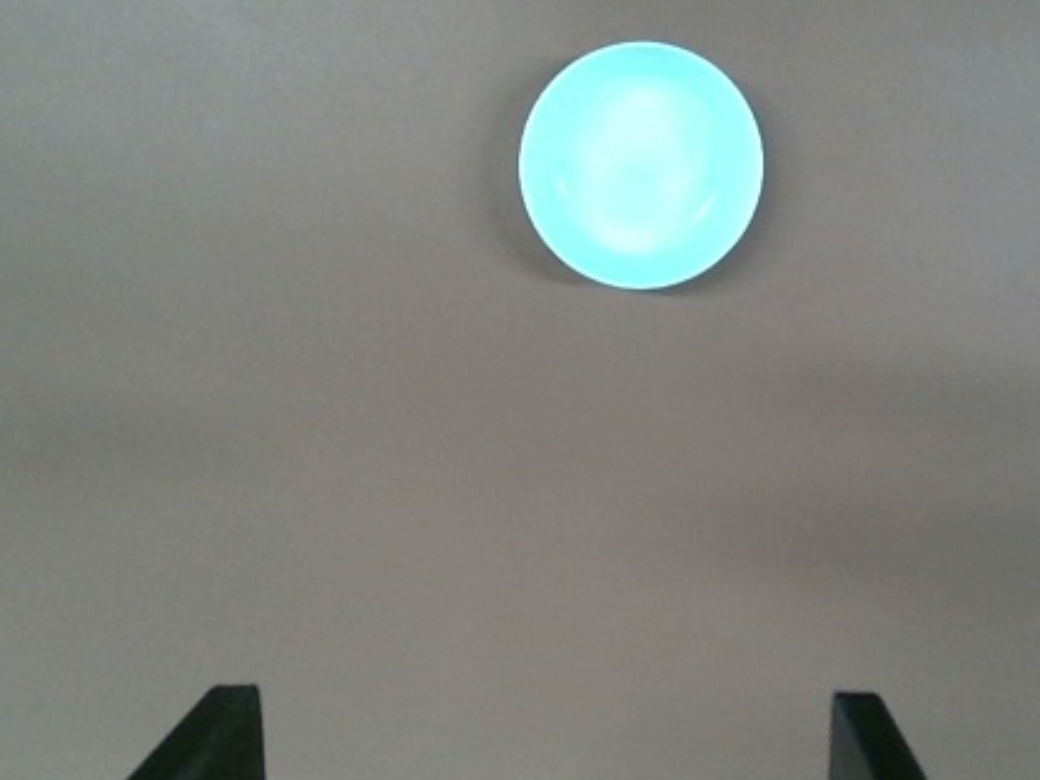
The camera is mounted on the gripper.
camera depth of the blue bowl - 509 millimetres
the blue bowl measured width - 124 millimetres
